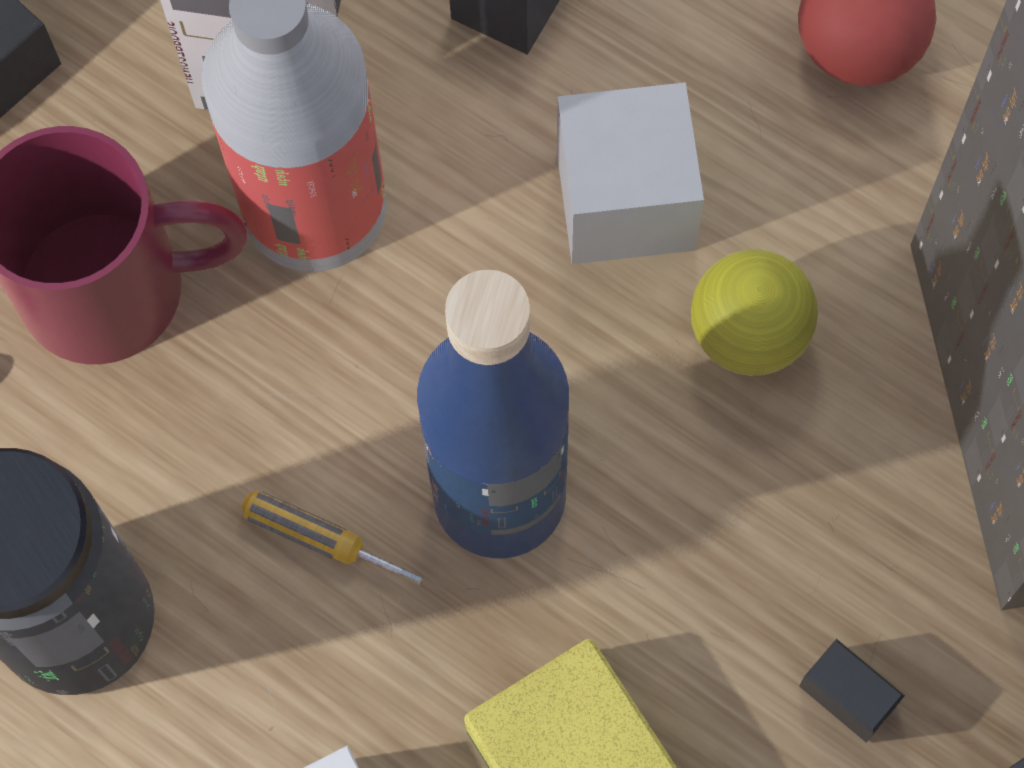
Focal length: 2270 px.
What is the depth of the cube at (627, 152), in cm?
107.4
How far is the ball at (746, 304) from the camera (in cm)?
99.9
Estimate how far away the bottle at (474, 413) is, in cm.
88.4
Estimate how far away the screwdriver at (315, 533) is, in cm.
101.3
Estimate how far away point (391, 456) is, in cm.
102.8
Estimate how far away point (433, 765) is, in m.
0.982
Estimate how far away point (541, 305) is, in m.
1.052
